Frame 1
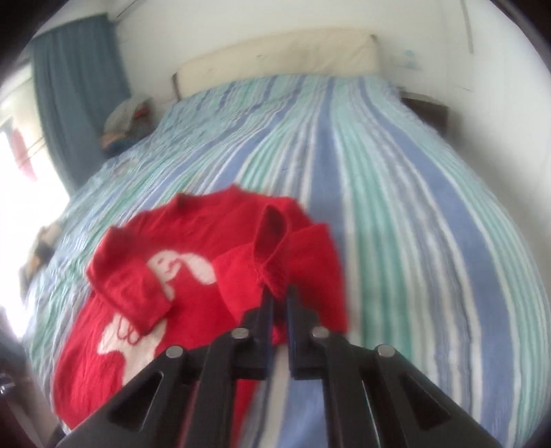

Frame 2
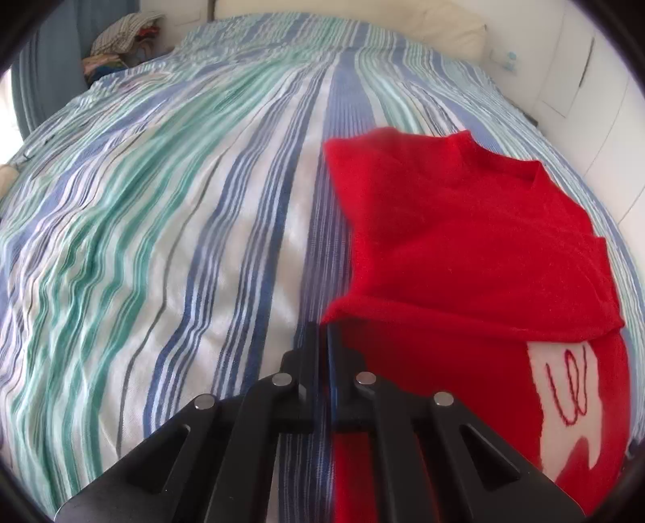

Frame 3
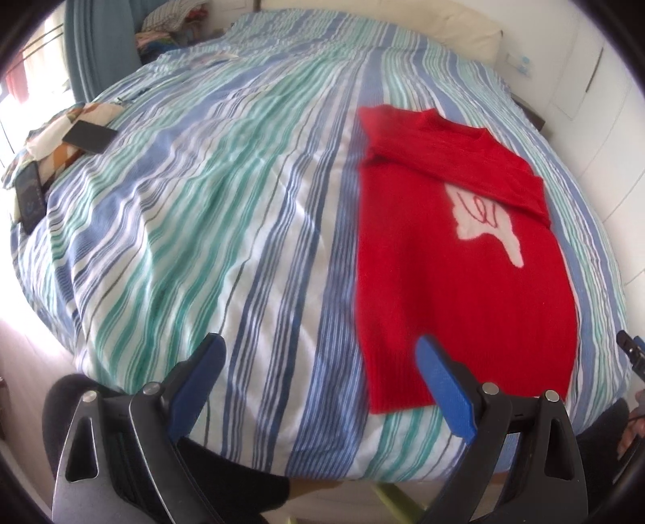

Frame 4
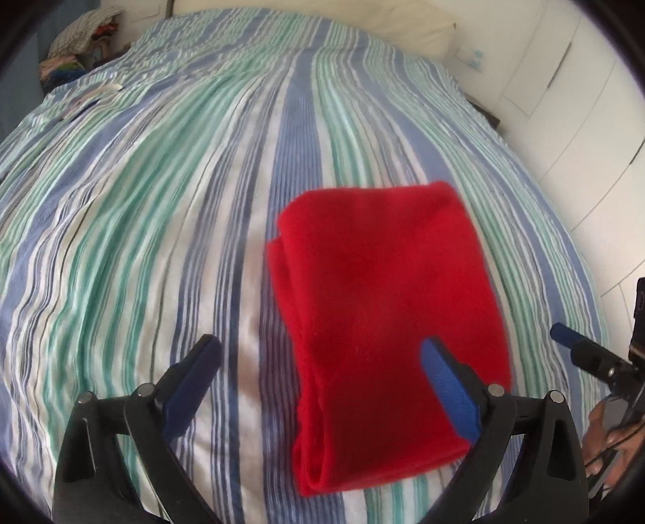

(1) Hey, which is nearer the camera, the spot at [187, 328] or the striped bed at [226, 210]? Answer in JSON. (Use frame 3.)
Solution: {"value": "spot at [187, 328]"}
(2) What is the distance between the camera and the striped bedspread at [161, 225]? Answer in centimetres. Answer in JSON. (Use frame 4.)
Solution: {"value_cm": 17.7}
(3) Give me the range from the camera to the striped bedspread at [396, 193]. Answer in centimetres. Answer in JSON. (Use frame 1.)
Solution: {"value_cm": 28.1}
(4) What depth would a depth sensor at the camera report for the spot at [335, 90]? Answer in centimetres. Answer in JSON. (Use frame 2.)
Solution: {"value_cm": 28.7}
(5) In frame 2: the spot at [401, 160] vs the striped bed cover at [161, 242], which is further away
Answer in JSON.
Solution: {"value": "spot at [401, 160]"}
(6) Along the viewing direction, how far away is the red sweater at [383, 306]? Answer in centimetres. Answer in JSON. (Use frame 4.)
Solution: {"value_cm": 15.4}
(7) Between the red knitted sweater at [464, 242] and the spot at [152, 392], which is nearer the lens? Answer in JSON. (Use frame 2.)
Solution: {"value": "spot at [152, 392]"}
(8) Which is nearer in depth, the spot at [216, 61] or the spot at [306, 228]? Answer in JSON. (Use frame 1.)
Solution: {"value": "spot at [306, 228]"}
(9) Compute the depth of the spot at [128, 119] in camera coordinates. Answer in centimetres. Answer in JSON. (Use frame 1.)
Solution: {"value_cm": 145.6}
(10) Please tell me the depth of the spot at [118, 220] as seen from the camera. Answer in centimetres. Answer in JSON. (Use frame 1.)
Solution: {"value_cm": 41.9}
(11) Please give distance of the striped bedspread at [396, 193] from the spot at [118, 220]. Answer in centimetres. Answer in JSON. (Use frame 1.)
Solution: {"value_cm": 59.6}
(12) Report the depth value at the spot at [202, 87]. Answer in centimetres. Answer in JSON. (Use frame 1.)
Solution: {"value_cm": 132.4}
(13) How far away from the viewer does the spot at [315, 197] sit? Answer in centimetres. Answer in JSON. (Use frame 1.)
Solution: {"value_cm": 31.3}
